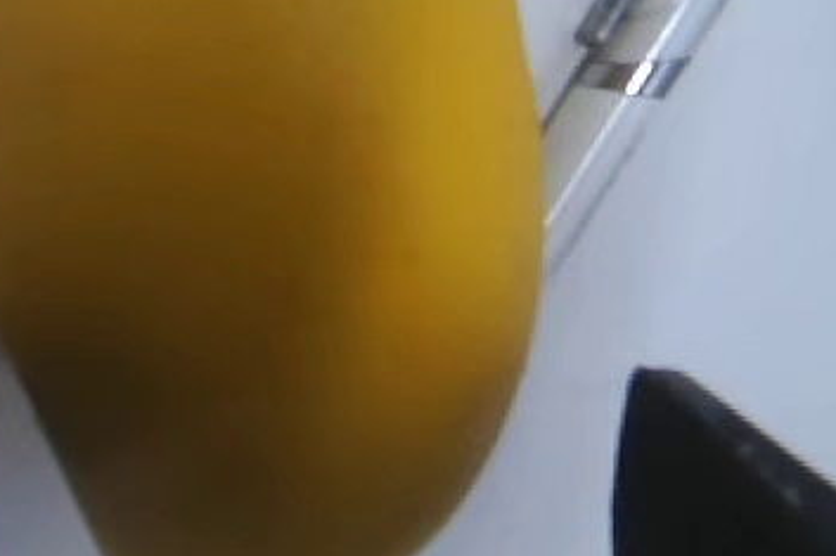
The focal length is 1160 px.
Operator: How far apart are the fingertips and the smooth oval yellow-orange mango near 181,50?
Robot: approx. 5.0 cm
